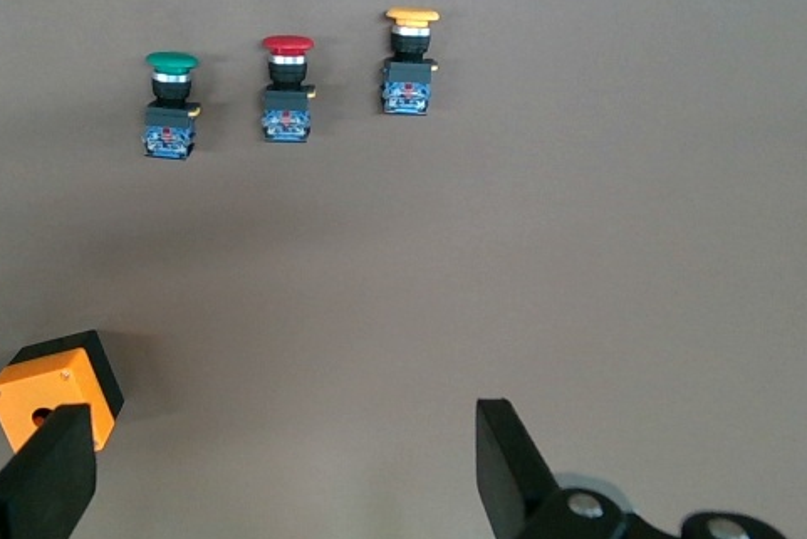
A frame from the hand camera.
- How far does the green-capped button sit from the gripper fingertips?
- Approximately 361 mm
